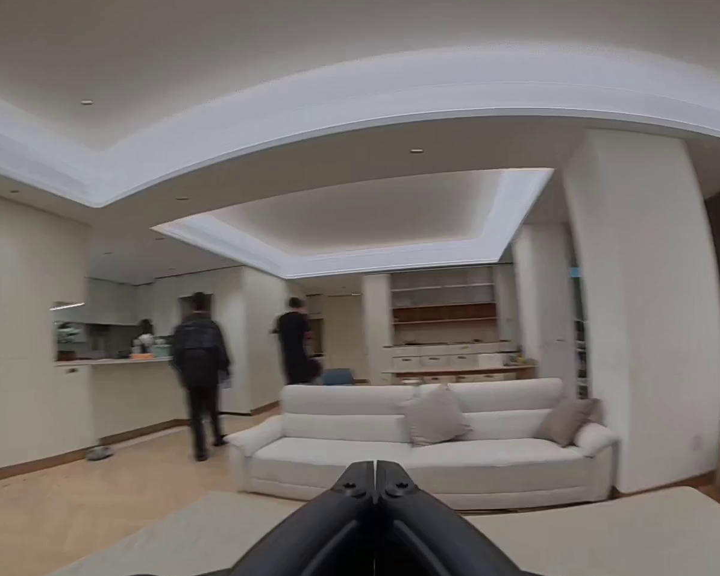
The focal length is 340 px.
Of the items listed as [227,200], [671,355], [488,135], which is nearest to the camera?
[671,355]

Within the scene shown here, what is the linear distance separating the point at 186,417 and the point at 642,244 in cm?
507.3

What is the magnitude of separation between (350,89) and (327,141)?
0.36 metres

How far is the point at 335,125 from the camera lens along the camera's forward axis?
1.98 metres

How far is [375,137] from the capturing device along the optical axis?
79.29 inches

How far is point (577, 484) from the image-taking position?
150.4 centimetres

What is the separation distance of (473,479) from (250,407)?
4.10 metres

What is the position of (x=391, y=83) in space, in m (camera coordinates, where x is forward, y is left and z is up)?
(1.841, -0.179, 1.242)

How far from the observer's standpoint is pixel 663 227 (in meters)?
1.46

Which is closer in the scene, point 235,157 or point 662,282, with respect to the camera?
point 662,282

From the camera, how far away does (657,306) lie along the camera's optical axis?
1444mm

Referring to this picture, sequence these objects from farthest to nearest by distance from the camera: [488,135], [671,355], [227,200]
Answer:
1. [227,200]
2. [488,135]
3. [671,355]

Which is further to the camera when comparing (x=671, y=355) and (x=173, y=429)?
(x=173, y=429)

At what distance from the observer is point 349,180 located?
102.75 inches

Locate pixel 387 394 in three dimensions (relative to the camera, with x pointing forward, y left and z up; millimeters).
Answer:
(2621, -213, -849)

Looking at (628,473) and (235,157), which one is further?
(235,157)

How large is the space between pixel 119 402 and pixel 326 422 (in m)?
2.34

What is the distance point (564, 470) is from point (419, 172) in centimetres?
225.0

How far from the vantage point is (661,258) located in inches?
57.20

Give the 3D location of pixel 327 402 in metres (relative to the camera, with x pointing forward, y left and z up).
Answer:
(2.755, 0.279, -0.954)

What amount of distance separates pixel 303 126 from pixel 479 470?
94.10 inches

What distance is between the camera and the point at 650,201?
4.951 ft

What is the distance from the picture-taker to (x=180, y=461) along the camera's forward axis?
106.22 inches
